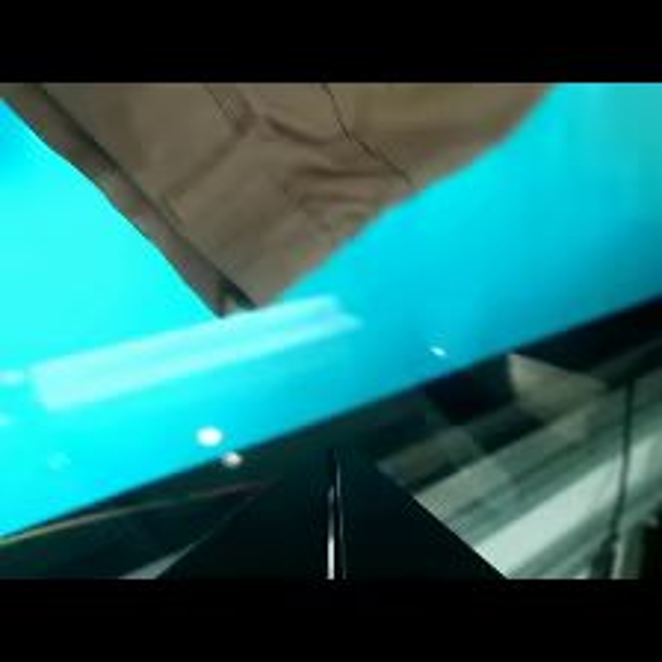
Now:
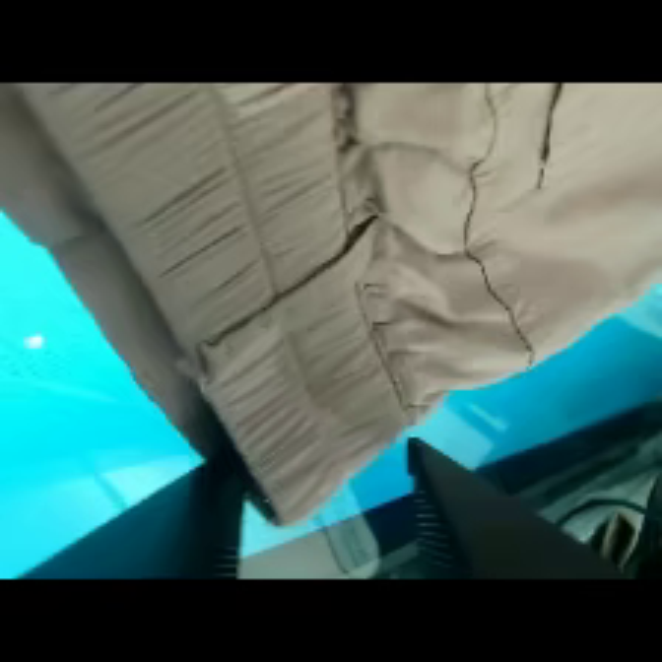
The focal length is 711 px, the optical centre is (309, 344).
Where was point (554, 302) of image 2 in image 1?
[417, 138]
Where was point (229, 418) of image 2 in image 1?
[195, 239]
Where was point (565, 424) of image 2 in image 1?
[613, 295]
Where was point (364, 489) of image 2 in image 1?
[407, 363]
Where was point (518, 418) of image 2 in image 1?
[548, 293]
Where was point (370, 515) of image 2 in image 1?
[426, 389]
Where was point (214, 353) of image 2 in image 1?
[168, 198]
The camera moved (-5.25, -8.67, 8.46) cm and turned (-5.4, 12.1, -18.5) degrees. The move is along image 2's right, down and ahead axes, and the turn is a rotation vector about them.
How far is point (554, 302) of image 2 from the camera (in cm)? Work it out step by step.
In image 1: (417, 138)
Lens distortion: small
Corrected for the turn = (417, 138) rotated by (5.4, -12.1, 18.5) degrees = (341, 91)
Parallax in x = 341 - 554 = -213 px
Pixels from centre = 341 - 309 = 32 px
Depth = (focal length * move right - pixels from centre * move ahead) / parallax = (711 * (-5.25) - 32 * 8.46) / (-213) = (-3732.75 - 270.72) / (-213) = -4003.47 / (-213) = 18.8 cm
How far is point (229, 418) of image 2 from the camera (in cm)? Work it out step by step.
In image 1: (195, 239)
Lens distortion: small
Corrected for the turn = (195, 239) rotated by (5.4, -12.1, 18.5) degrees = (86, 104)
Parallax in y = 104 - 418 = -314 px
Pixels from centre = 104 - 344 = -240 px
Depth = (focal length * move down - pixels from centre * move ahead) / parallax = (711 * (-8.67) - (-240) * 8.46) / (-314) = (-6164.37 - (-2030.4)) / (-314) = -4133.97 / (-314) = 13.2 cm
